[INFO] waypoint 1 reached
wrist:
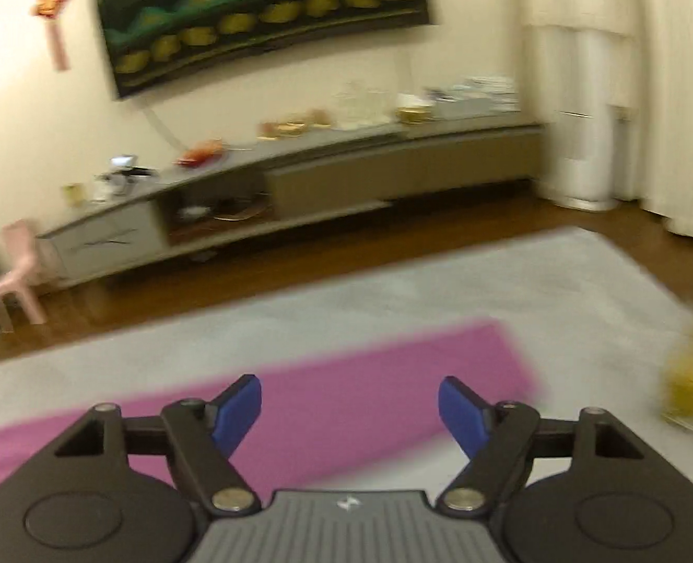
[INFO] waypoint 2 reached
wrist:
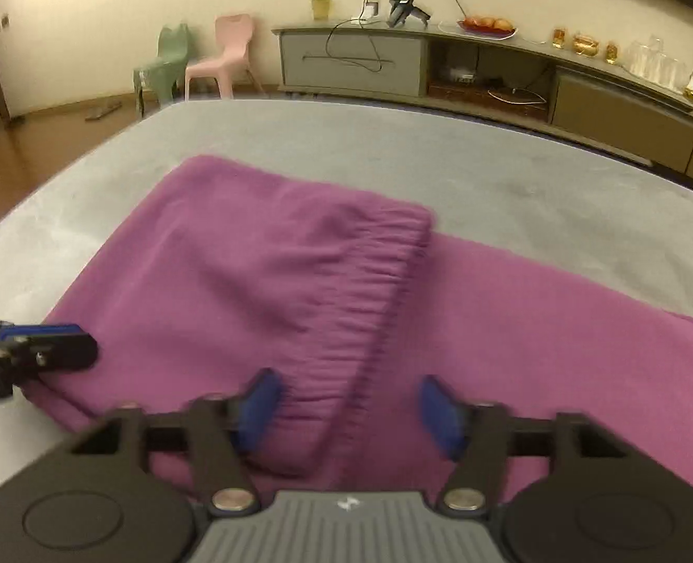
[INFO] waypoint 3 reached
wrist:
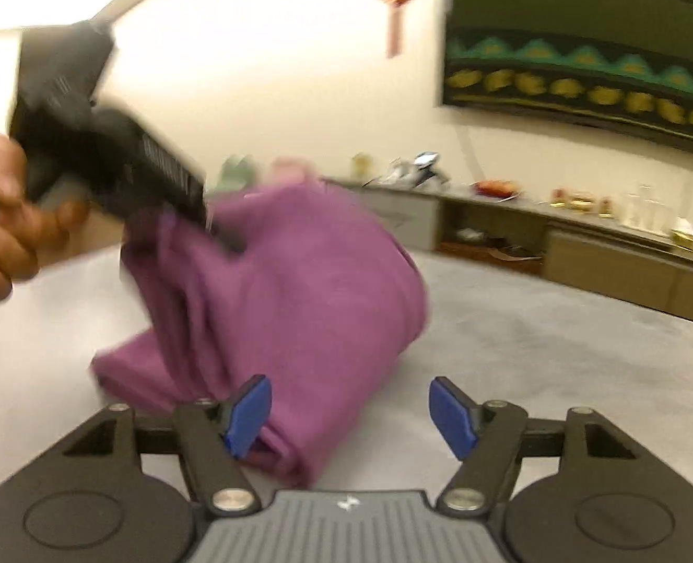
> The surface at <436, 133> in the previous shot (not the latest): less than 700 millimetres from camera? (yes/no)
yes
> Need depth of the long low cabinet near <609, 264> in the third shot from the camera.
about 1268 millimetres
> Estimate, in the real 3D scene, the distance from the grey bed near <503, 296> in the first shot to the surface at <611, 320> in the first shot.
about 140 millimetres
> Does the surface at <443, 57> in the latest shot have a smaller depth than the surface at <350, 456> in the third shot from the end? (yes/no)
no
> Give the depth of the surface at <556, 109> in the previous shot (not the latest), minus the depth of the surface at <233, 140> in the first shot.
-523 millimetres
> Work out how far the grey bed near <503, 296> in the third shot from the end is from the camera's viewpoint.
about 448 millimetres
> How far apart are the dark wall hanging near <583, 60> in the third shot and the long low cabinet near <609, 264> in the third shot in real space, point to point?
about 903 millimetres
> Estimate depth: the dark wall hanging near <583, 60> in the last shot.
about 1268 millimetres
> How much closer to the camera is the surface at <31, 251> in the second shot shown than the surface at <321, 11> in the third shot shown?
1633 millimetres
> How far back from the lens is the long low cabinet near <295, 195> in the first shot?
about 1481 millimetres
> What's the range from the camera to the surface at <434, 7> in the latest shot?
about 1616 millimetres
